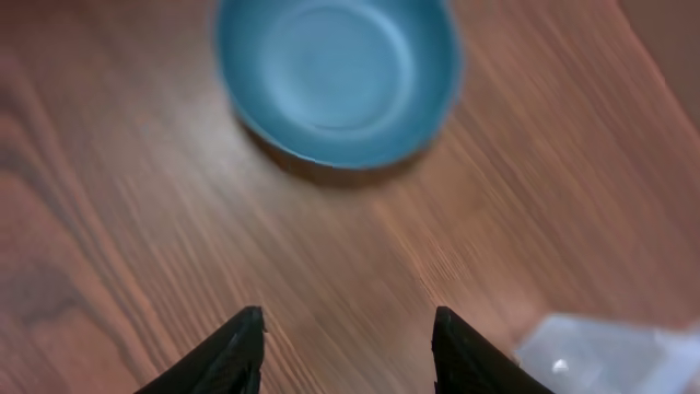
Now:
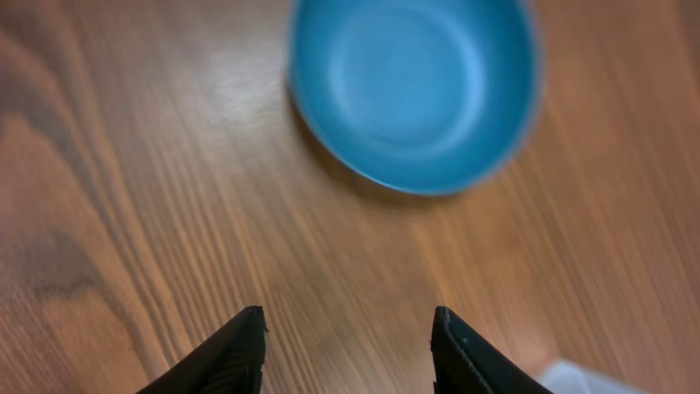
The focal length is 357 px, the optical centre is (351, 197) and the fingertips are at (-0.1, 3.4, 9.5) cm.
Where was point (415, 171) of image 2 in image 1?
[362, 149]
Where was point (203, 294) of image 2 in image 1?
[180, 298]
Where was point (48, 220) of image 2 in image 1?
[28, 252]
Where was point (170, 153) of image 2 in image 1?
[131, 173]
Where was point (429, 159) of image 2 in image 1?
[375, 136]
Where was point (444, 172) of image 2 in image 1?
[389, 144]
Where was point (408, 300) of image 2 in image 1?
[381, 276]
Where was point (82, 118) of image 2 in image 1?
[46, 154]
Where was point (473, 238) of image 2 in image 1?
[434, 205]
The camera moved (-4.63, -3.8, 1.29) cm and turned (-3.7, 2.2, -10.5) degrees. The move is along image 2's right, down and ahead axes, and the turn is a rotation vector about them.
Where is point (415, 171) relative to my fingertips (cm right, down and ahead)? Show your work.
Match in image 1: (362, 149)
Lens distortion: small
Corrected for the turn = (362, 149) rotated by (3.7, -2.2, 10.5) degrees = (359, 127)
Parallax in x = 359 − 415 = -56 px
Pixels from centre = 359 − 351 = 8 px
Depth = (focal length × move right − pixels from centre × move ahead) / parallax = (357 × (-4.63) − 8 × 1.29) / (-56) = (-1652.91 − 10.32) / (-56) = -1663.23 / (-56) = 29.7 cm
Right of the camera = (x − centre x) × depth / focal length = (415 − 351) × 29.7 / 357 = 5.3 cm
Down from the camera = (y − centre y) × depth / focal length = (171 − 197) × 29.7 / 357 = -2.2 cm
Offset = (right, down, depth) − fingertips = (5.3, -2.2, 29.7) − (-0.1, 3.4, 9.5) = (5.4, -5.6, 20.2) cm
Would closing now pinch that exact spot? no
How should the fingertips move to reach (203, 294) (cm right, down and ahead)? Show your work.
Match in image 1: (180, 298)
Lens distortion: small
Corrected for the turn = (180, 298) rotated by (3.7, -2.2, 10.5) degrees = (152, 241)
Parallax in y = 241 − 294 = -53 px
Pixels from centre = 241 − 197 = 44 px
Depth = (focal length × move down − pixels from centre × move ahead) / parallax = (357 × (-3.8) − 44 × 1.29) / (-53) = (-1356.6 − 56.76) / (-53) = -1413.36 / (-53) = 26.7 cm
Right of the camera = (x − centre x) × depth / focal length = (203 − 351) × 26.7 / 357 = -11.1 cm
Down from the camera = (y − centre y) × depth / focal length = (294 − 197) × 26.7 / 357 = 7.3 cm
Offset = (right, down, depth) − fingertips = (-11.1, 7.3, 26.7) − (-0.1, 3.4, 9.5) = (-11.0, 3.9, 17.2) cm
Would closing now pinch that exact spot? no
